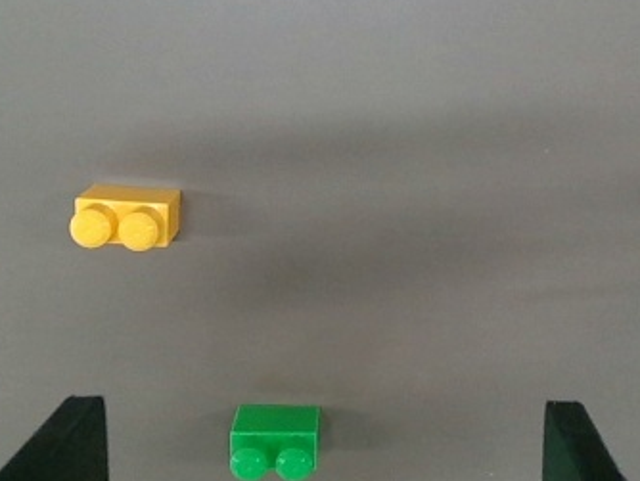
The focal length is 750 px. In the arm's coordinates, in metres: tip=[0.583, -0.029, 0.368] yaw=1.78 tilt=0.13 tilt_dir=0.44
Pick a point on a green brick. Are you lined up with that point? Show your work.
Green brick: pixel (276, 443)
Going straight down, the gripper lands at: (345, 114)
Gap right in the picture ≈ -0.055 m
Gap up in the picture ≈ -0.232 m
Picture right, in the arm's axes = (cos(yaw), sin(yaw)) = (cos(1.78), sin(1.78)) = (-0.208, 0.978)
Picture up, in the arm's axes = (-sin(yaw), cos(yaw)) = (-0.978, -0.208)
Move = gap right · picture right + gap up · picture up = -0.055 · (-0.208, 0.978) + (-0.232) · (-0.978, -0.208) = (0.238, -0.006) m
Goal = tip + move = (0.583, -0.029) + (0.238, -0.006) = (0.821, -0.035) m
Distance to move = √(0.238² + (-0.006)²) = 0.238 m
Lined up (within 0.02 m)? 0.238 ≥ 0.02, so no
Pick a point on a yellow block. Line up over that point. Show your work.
Yellow block: pixel (127, 221)
Going straight down, the gripper lands at: (345, 114)
Gap right in the picture ≈ -0.143 m
Gap up in the picture ≈ -0.058 m
Picture right, in the arm's axes = (cos(yaw), sin(yaw)) = (cos(1.78), sin(1.78)) = (-0.208, 0.978)
Picture up, in the arm's axes = (-sin(yaw), cos(yaw)) = (-0.978, -0.208)
Move = gap right · picture right + gap up · picture up = -0.143 · (-0.208, 0.978) + (-0.058) · (-0.978, -0.208) = (0.086, -0.128) m
Goal = tip + move = (0.583, -0.029) + (0.086, -0.128) = (0.669, -0.157) m
Distance to move = √(0.086² + (-0.128)²) = 0.154 m
Lined up already (within 0.02 m)? 0.154 ≥ 0.02, so no
